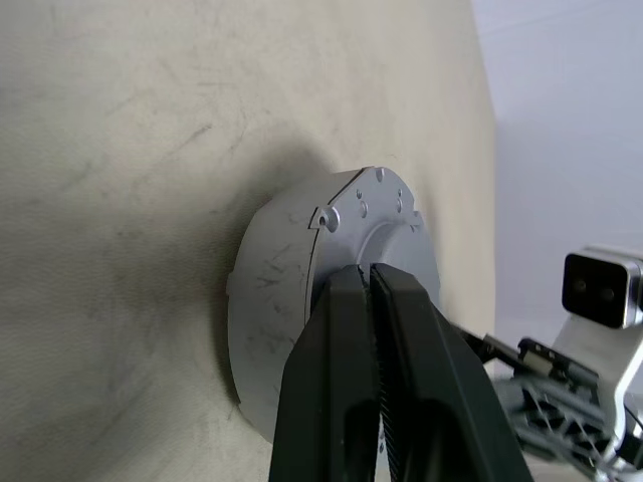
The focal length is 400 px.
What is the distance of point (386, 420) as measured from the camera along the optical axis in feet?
0.228

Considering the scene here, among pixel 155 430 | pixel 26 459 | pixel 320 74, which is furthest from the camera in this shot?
pixel 320 74

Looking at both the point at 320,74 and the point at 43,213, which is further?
the point at 320,74

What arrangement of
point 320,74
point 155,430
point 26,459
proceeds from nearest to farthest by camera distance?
point 26,459 → point 155,430 → point 320,74

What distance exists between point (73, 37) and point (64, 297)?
0.055 meters

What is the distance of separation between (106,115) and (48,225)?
28 mm

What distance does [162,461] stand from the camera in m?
0.097

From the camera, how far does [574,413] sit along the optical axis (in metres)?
0.192

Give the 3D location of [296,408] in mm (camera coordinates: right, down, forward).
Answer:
(-4, 25, 61)

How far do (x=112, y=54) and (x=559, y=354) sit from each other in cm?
23.6

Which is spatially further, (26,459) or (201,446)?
(201,446)

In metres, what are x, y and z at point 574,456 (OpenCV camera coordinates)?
(0.125, 0.107, 0.196)

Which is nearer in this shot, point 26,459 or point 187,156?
point 26,459

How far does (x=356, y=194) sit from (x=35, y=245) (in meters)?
0.075

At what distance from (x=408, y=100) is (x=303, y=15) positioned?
0.426 feet

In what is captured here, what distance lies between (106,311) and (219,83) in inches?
2.86

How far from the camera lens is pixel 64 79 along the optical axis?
0.081 m

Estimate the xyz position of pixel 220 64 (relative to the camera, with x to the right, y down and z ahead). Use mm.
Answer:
(-31, -54, 120)

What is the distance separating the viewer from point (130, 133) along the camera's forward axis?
0.305 feet

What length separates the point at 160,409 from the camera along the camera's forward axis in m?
0.097

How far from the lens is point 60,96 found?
8.0 cm

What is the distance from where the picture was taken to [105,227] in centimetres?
8.8

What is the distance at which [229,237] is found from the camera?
0.118 m
